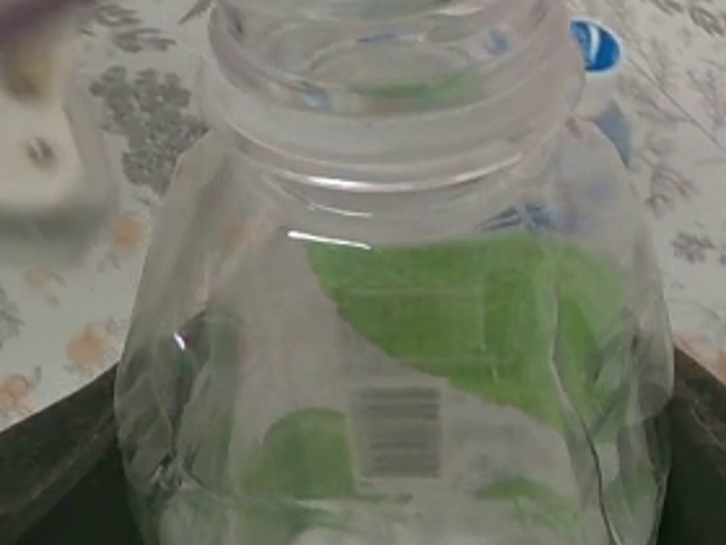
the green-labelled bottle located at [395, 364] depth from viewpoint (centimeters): 9.5
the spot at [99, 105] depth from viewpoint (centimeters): 50.4
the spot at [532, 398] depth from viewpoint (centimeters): 9.5
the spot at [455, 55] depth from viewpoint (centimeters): 9.1
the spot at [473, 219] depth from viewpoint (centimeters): 9.7
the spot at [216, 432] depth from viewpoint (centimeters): 9.8
